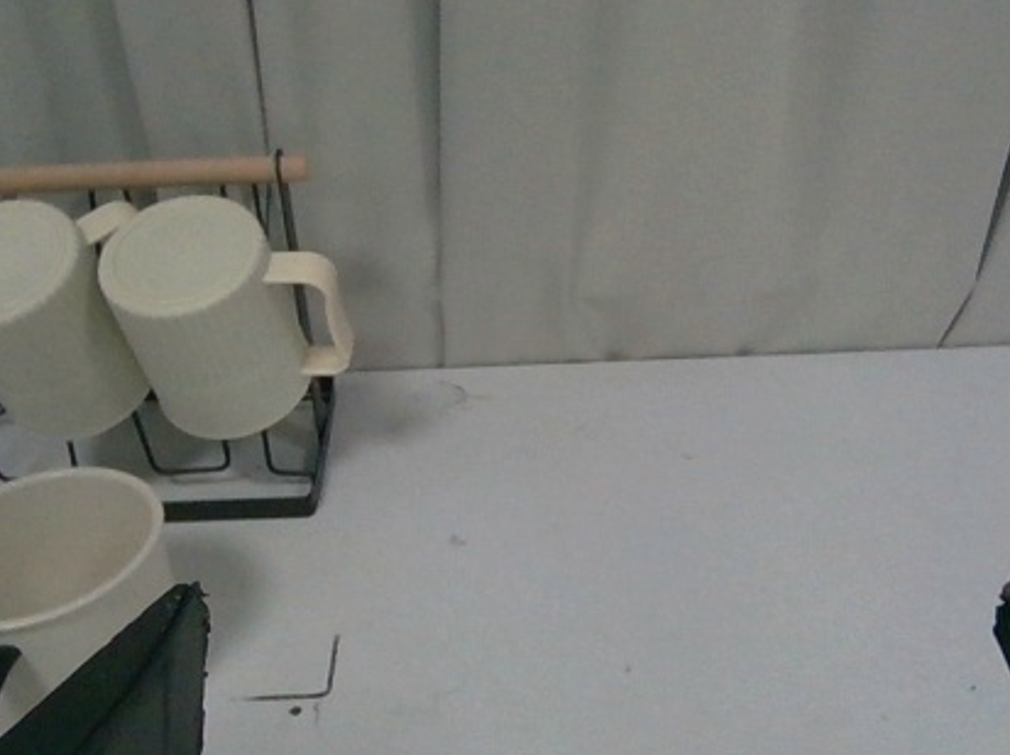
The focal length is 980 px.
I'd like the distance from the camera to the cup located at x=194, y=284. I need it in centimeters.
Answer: The cup located at x=194, y=284 sits about 42.6 cm away.
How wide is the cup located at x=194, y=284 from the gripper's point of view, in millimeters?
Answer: The cup located at x=194, y=284: about 96 mm.
